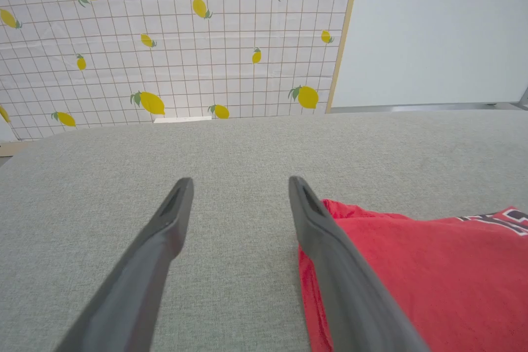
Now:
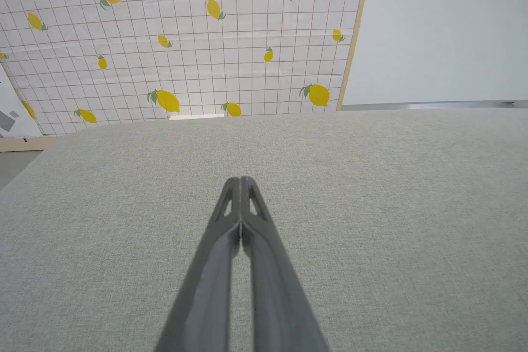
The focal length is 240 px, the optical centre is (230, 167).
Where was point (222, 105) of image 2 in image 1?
[209, 108]
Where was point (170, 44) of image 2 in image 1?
[154, 43]
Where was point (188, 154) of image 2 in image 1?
[172, 161]
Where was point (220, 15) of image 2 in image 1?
[207, 14]
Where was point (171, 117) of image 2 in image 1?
[156, 120]
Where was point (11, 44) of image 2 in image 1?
out of view
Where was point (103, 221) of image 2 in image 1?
[71, 243]
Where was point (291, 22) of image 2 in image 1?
[280, 23]
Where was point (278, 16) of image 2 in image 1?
[266, 16]
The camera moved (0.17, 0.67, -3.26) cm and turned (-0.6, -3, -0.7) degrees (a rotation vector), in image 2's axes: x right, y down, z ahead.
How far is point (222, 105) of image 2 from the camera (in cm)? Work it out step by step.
Match in image 1: (209, 108)
Lens distortion: small
With the camera's turn undone = (209, 108) rotated by (0.6, 3, 0.7) degrees = (222, 105)
Disparity in x = 222 - 222 = 0 px, too small to triangulate
Depth ≈ 97.5 cm
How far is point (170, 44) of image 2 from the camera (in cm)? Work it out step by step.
Match in image 1: (154, 43)
Lens distortion: small
With the camera's turn undone = (154, 43) rotated by (0.6, 3, 0.7) degrees = (169, 41)
Disparity in y = 41 - 44 = -3 px, too small to triangulate
Depth ≈ 83.0 cm
